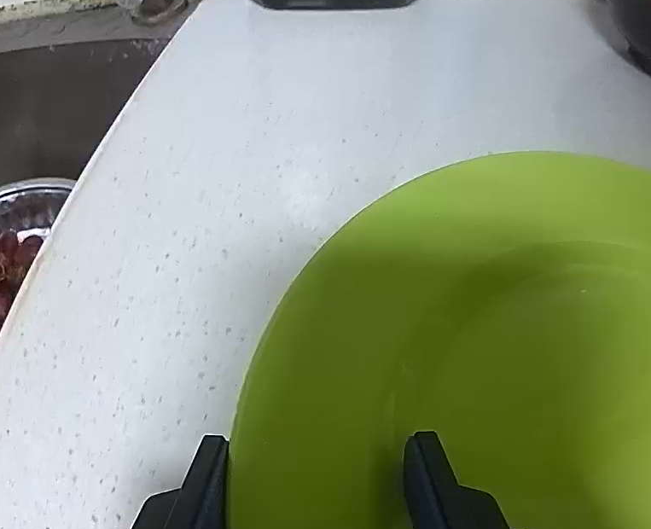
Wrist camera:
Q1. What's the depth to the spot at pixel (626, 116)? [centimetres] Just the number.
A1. 22.5

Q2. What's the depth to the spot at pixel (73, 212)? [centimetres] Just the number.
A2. 18.5

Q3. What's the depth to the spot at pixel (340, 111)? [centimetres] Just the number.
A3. 21.7

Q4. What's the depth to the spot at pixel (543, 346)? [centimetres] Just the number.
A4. 13.7

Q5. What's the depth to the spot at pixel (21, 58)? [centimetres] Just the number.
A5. 30.8

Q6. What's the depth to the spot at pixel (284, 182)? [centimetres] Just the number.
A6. 19.1

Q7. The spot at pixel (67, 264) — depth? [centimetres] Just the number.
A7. 17.1

